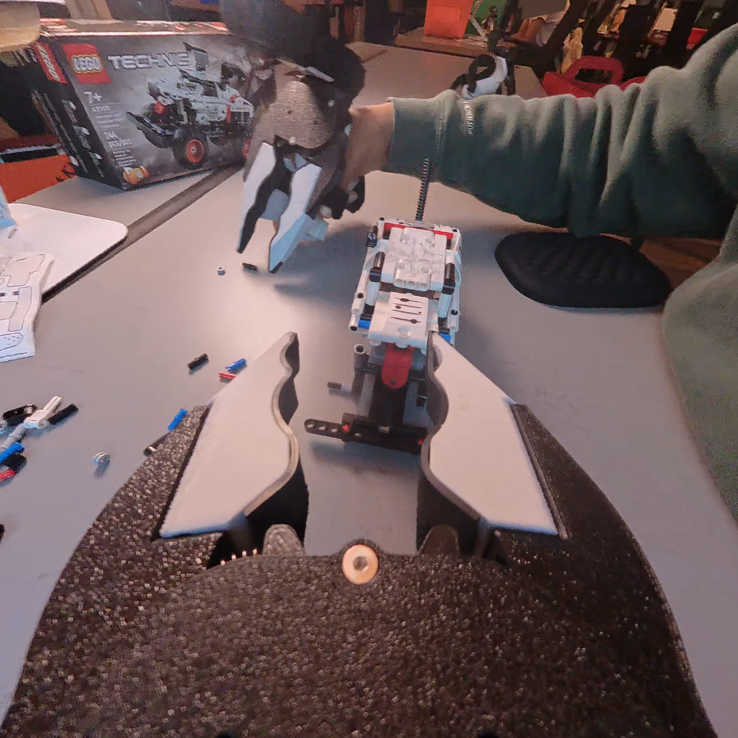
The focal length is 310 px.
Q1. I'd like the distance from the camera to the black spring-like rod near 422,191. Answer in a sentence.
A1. From where the picture was taken, the black spring-like rod near 422,191 is about 30.6 cm away.

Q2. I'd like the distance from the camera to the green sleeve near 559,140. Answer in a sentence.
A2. From where the picture was taken, the green sleeve near 559,140 is about 32.1 cm away.

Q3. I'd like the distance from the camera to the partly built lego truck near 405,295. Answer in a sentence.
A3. From where the picture was taken, the partly built lego truck near 405,295 is about 18.9 cm away.

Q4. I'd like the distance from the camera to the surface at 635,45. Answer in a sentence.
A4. From where the picture was taken, the surface at 635,45 is about 341.7 cm away.

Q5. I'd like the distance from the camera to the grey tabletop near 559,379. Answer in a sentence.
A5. From where the picture was taken, the grey tabletop near 559,379 is about 26.4 cm away.

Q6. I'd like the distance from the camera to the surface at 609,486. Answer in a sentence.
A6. From where the picture was taken, the surface at 609,486 is about 20.8 cm away.

